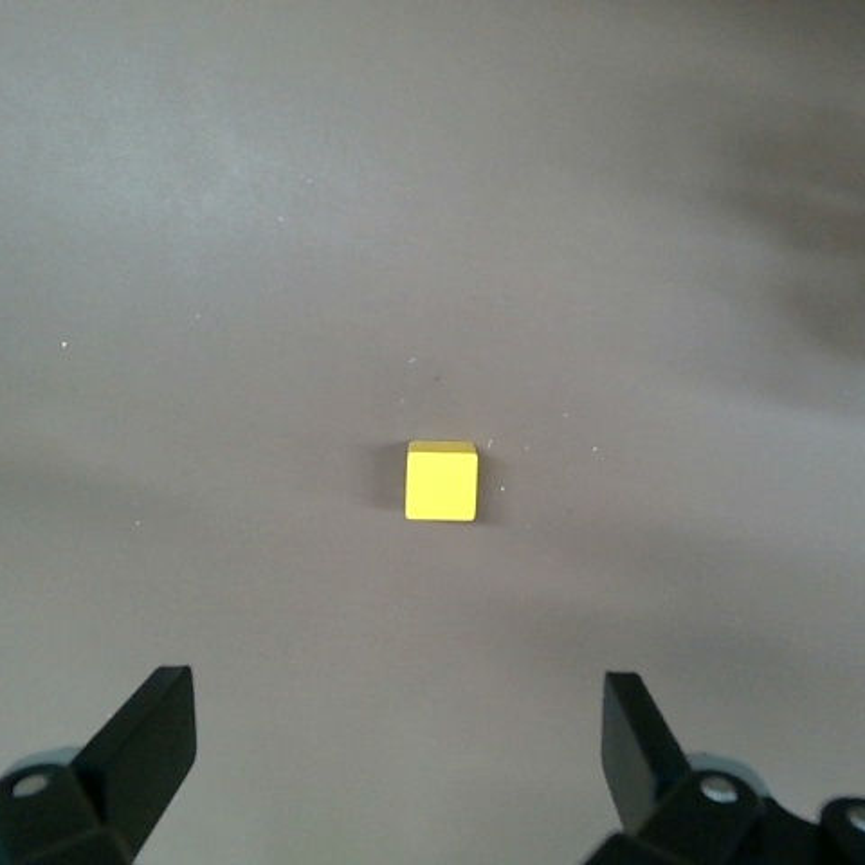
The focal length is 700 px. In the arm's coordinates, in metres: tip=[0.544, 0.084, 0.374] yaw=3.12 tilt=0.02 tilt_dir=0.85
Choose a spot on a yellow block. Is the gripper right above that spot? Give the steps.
Yellow block: at (440, 467)
Spot straight below the gripper: (436, 459)
Offset right in the picture ~ 0.002 m
Offset up in the picture ~ -0.006 m
Picture right, in the arm's axes = (cos(yaw), sin(yaw)) = (cos(3.12), sin(3.12)) = (-1.000, 0.022)
Picture up, in the arm's axes = (-sin(yaw), cos(yaw)) = (-0.022, -1.000)
Move = offset right * picture right + offset up * picture up = 0.002 * (-1.000, 0.022) + (-0.006) * (-0.022, -1.000) = (-0.002, 0.006) m
Goal = tip + move = (0.544, 0.084) + (-0.002, 0.006) = (0.542, 0.090) m
Distance to move = sqrt((-0.002)**2 + 0.006**2) = 0.006 m
Lined up (within 0.02 m)? 0.006 < 0.02, so yes
